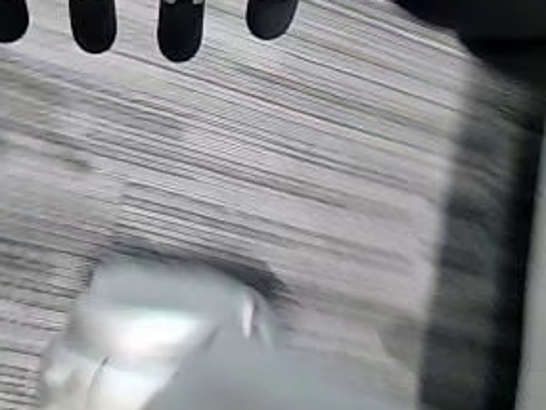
(1) please estimate depth for pixel (359, 158)
I need it in m. Leave out the unit.
Solution: 0.729
(2) From the camera, how far is pixel (472, 280)? I need it in m. Leave out the unit.
Solution: 0.794
(3) Given 1 m, is pixel (62, 181) nearer the camera than that?
Solution: yes
(4) How far is pixel (37, 190) from me, looking through this camera? I need it in m. Leave out the unit.
Solution: 0.574
(5) please estimate depth for pixel (318, 37)
I need it in m. Leave out the unit.
Solution: 0.709
(6) What's the z-distance of pixel (159, 156) from the camera? I need it in m. Leave out the unit.
Solution: 0.627
(7) what is distance of pixel (121, 108) to the camera
I need it in m. Leave out the unit.
Solution: 0.610
